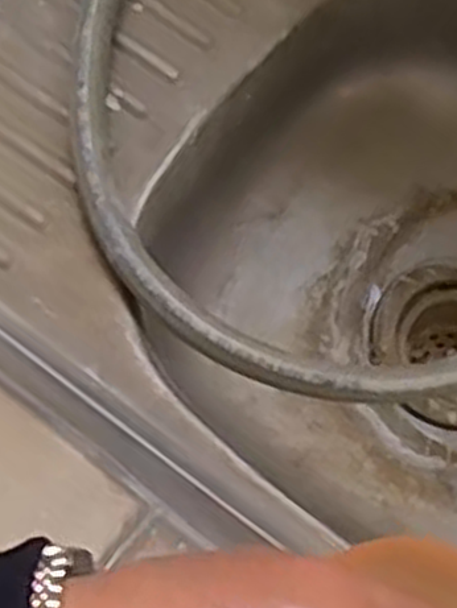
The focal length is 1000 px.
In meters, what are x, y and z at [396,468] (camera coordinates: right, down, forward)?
(0.097, 0.095, 0.577)

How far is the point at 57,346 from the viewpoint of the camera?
1.584 ft

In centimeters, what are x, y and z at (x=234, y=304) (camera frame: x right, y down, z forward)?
(0.4, 0.0, 60.3)

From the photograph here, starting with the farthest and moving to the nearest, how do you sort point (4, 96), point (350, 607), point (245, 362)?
point (4, 96), point (245, 362), point (350, 607)

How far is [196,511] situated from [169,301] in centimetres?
9.9

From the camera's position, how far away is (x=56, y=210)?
50.8cm

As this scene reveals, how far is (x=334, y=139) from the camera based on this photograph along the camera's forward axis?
0.637 m

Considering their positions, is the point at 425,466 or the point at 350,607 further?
the point at 425,466

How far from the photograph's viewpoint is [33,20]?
21.63 inches

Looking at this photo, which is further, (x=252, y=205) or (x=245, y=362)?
(x=252, y=205)

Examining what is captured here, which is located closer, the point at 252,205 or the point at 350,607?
the point at 350,607

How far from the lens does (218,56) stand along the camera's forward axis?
54.2cm

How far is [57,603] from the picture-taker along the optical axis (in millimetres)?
300

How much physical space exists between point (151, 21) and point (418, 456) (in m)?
0.289

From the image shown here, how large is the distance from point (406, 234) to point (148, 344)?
21.4 cm

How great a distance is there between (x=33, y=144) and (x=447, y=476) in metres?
0.296

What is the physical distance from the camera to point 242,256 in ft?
2.025

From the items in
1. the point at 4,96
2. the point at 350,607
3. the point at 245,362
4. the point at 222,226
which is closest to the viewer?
the point at 350,607

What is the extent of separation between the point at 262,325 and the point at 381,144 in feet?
0.475

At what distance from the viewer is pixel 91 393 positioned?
1.562ft

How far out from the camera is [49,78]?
0.537m

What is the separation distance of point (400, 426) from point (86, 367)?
0.204 meters

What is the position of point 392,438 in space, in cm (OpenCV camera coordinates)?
(9.6, 7.9, 58.4)
